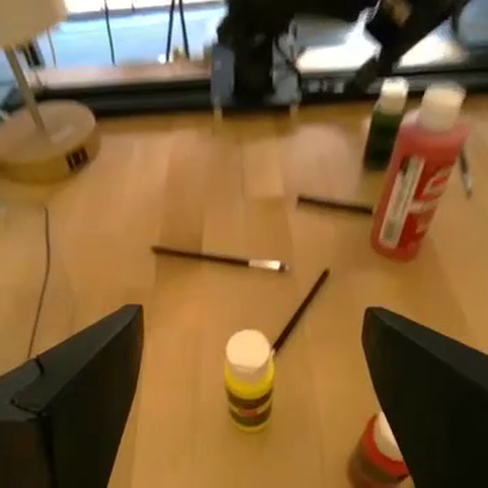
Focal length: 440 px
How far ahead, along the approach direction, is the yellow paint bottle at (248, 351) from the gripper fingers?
Still 135mm.
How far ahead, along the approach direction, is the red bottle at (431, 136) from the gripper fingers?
Still 252mm.
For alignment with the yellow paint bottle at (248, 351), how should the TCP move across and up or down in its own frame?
You'd move 12mm right and 96mm down.
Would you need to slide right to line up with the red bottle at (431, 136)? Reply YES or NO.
YES.
